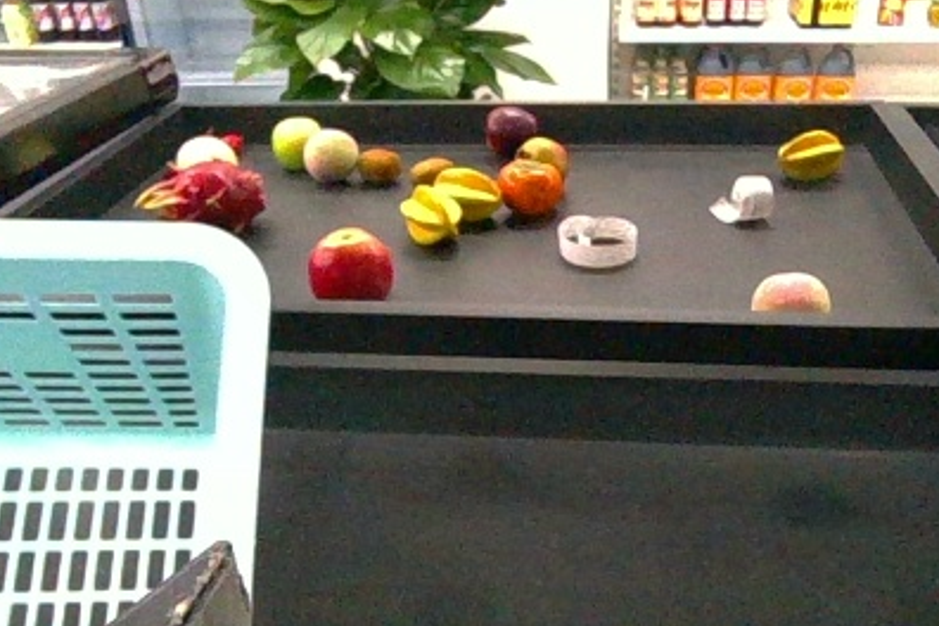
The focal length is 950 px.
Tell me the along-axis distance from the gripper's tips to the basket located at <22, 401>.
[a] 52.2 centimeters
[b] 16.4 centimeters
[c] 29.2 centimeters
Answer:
[c] 29.2 centimeters
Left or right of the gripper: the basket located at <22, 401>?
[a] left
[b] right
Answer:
[a] left
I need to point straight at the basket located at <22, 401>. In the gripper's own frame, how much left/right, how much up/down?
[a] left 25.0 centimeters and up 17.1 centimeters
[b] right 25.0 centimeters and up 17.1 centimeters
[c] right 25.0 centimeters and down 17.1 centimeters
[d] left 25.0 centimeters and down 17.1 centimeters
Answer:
[d] left 25.0 centimeters and down 17.1 centimeters
